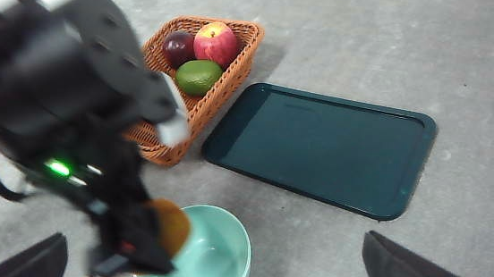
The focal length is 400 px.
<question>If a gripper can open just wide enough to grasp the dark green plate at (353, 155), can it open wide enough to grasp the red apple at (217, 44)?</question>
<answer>Yes.</answer>
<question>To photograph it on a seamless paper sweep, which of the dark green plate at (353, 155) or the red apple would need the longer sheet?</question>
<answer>The dark green plate.</answer>
